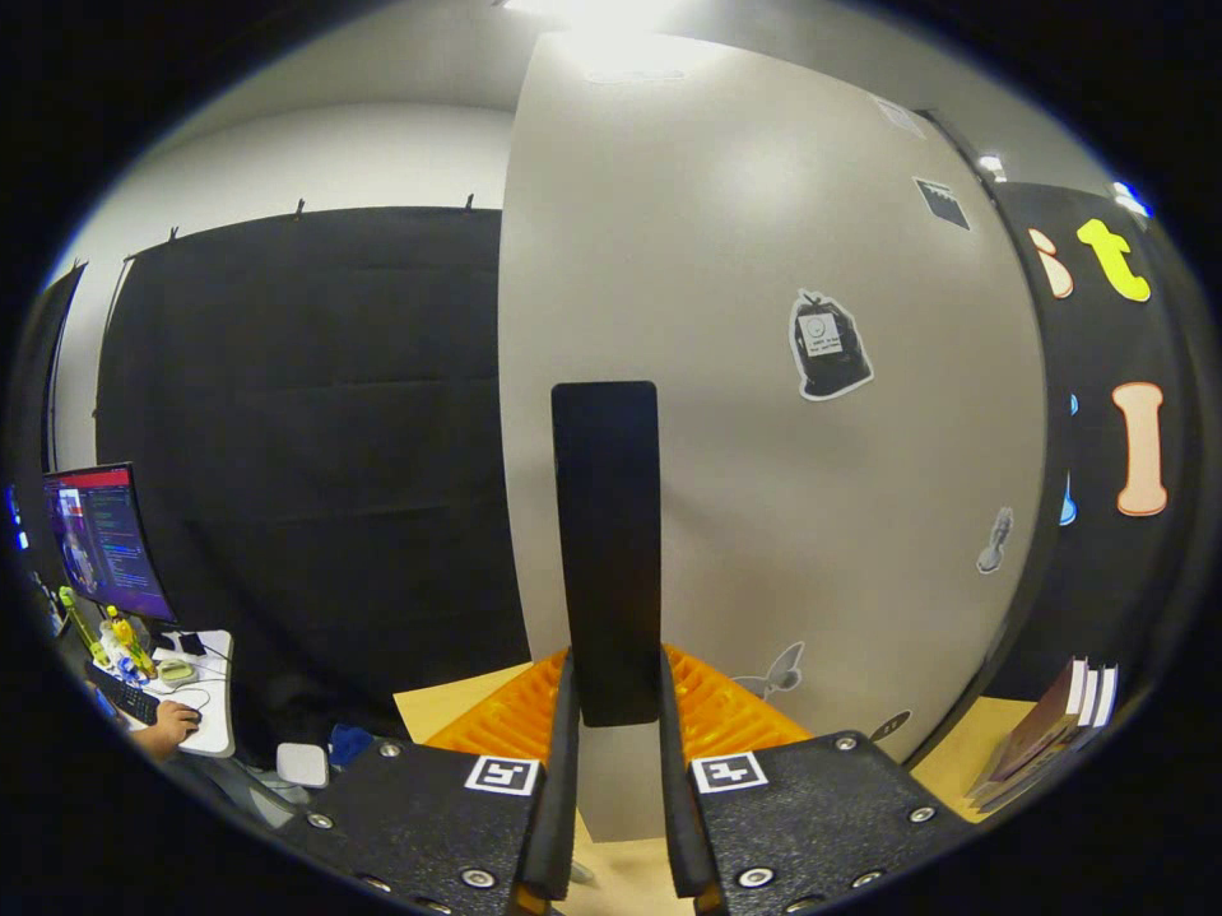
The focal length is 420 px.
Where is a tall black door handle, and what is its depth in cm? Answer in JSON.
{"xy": [607, 545], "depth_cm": 11.7}
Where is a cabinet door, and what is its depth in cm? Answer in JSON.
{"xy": [765, 381], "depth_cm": 15.8}
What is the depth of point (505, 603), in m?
1.153
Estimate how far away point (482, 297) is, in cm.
105.4
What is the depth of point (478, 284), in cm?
103.9
